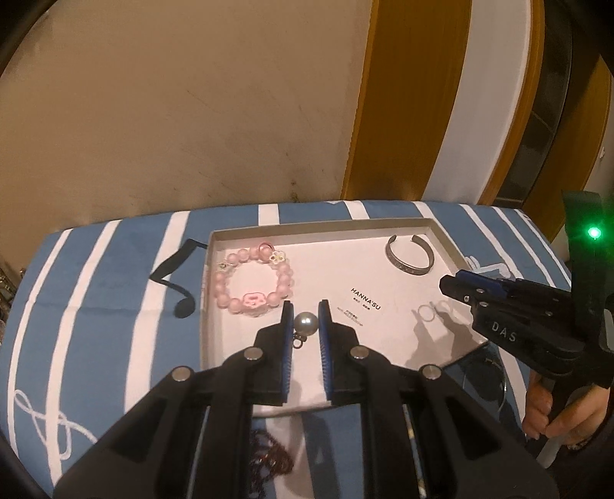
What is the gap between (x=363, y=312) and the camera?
0.740 ft

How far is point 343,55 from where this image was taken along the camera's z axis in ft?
0.749

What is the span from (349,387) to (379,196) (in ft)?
1.244

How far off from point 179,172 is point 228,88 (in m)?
0.151

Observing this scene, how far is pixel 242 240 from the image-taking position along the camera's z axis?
264mm

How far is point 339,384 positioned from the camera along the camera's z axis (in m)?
0.063

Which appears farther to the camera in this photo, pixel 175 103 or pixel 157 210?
pixel 157 210

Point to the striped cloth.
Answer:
(96, 276)

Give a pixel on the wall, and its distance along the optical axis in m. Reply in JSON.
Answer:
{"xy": [192, 115], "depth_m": 0.257}

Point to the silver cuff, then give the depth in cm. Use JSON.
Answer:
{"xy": [410, 255], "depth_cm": 28.8}

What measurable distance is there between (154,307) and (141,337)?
0.038 m

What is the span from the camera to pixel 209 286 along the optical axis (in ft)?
0.698

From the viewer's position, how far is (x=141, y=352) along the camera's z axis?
0.168 m

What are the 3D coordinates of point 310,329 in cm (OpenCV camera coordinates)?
(0.2, 3.9, 11.2)

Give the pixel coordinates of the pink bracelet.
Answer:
(253, 282)

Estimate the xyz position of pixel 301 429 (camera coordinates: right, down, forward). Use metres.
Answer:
(-0.004, 0.138, 0.144)

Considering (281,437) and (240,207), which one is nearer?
(281,437)

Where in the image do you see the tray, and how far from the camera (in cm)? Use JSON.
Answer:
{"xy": [318, 227], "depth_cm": 27.9}

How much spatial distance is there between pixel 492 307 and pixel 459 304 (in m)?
0.143

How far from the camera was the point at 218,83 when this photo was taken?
233 millimetres

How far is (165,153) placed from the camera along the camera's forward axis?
28.5 cm

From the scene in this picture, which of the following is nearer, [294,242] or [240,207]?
[294,242]
